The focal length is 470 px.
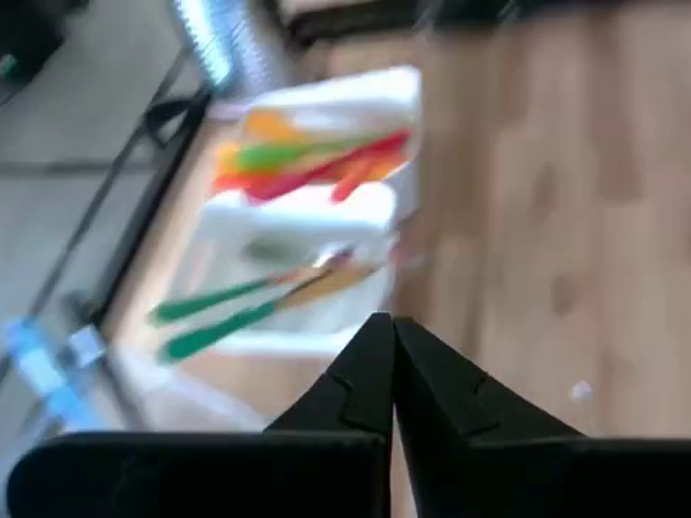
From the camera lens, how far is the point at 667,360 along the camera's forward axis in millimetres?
352

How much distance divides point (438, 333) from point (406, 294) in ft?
0.17

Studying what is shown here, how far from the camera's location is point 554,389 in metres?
0.37

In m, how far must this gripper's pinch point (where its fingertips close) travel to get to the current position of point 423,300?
0.34

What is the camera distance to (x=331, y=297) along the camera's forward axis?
455 mm

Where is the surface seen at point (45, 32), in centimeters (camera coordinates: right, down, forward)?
(-172.5, -130.4, 266.4)

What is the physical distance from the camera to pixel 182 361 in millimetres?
492

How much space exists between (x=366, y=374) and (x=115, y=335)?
0.54 metres

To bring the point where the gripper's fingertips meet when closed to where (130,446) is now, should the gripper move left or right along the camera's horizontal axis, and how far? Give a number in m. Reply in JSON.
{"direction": "left", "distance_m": 0.027}

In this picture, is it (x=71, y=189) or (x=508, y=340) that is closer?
(x=508, y=340)

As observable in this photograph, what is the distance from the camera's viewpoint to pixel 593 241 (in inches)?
16.52

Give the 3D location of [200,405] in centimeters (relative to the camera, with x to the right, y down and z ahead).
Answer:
(-14.2, 14.4, 45.7)

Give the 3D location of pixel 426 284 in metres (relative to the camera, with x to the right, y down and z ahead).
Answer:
(0.078, 0.024, 0.450)

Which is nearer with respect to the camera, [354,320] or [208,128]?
[354,320]

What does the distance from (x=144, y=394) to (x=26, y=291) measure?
1.94 m

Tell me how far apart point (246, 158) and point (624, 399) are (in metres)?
0.41

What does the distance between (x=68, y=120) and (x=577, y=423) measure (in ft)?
9.97

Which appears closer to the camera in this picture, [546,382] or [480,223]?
[546,382]

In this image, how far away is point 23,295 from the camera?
6.612 feet

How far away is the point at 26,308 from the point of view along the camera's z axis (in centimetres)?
196.6

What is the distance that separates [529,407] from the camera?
0.06 meters

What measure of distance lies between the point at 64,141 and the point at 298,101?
8.318 feet

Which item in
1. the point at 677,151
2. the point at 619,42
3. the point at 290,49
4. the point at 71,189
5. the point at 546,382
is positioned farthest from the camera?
the point at 71,189

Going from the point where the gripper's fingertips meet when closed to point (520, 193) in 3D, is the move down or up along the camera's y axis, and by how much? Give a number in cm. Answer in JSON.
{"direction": "up", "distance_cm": 8.6}

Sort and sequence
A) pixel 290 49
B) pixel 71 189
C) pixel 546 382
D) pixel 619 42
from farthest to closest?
pixel 71 189 → pixel 290 49 → pixel 619 42 → pixel 546 382

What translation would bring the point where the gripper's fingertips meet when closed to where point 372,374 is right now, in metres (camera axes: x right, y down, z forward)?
(-0.006, -0.001, -0.034)

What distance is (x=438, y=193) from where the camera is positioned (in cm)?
50.1
